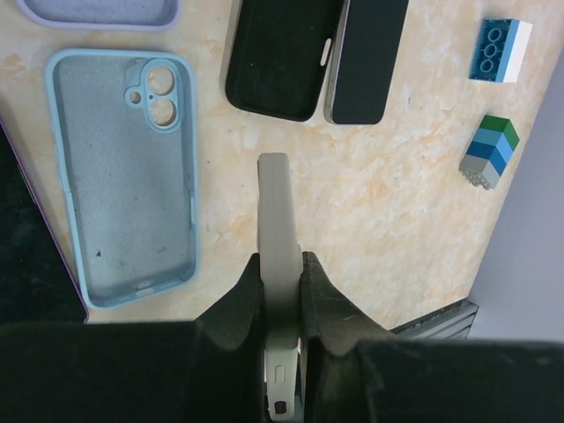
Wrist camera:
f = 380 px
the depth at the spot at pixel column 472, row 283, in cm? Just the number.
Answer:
69.9
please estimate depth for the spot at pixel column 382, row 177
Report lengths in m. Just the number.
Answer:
0.397
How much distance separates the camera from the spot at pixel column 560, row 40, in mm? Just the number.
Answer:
569
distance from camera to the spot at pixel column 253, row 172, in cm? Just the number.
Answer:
28.7
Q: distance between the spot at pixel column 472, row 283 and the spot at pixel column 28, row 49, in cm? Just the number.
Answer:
73.5
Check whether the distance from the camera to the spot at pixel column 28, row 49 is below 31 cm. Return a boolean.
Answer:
true
